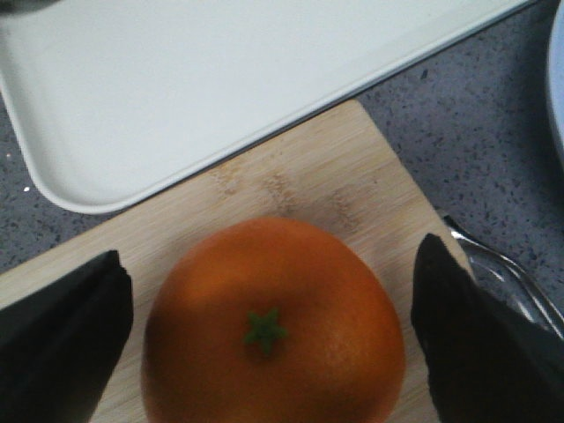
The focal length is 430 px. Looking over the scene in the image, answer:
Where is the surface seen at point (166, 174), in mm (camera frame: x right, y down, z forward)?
(-52, -8, 193)

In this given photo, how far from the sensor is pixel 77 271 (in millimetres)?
88

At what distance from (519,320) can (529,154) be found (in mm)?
142

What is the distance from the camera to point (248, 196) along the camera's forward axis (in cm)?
17.8

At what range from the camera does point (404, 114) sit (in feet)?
0.669

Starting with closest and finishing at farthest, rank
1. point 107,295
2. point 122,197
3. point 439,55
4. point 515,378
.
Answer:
point 515,378 < point 107,295 < point 122,197 < point 439,55

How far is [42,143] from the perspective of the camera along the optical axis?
20.2 centimetres

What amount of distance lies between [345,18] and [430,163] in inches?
3.41

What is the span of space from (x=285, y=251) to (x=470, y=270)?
8.3 cm

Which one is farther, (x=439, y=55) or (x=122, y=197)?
(x=439, y=55)

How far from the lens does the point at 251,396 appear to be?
0.100 metres

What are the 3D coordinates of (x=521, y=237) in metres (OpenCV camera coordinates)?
(0.099, 0.019, 0.181)

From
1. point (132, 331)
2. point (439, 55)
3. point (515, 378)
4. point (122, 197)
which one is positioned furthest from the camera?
point (439, 55)

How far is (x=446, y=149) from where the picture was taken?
7.74 inches

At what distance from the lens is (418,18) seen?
8.57 inches

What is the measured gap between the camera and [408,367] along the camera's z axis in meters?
0.152

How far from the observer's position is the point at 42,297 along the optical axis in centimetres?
7.8

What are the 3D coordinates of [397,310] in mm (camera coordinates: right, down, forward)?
(42, 44, 159)

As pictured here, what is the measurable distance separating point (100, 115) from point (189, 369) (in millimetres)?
148

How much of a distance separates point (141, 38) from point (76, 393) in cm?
18.9

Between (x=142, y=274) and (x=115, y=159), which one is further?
(x=115, y=159)

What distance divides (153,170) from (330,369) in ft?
0.418
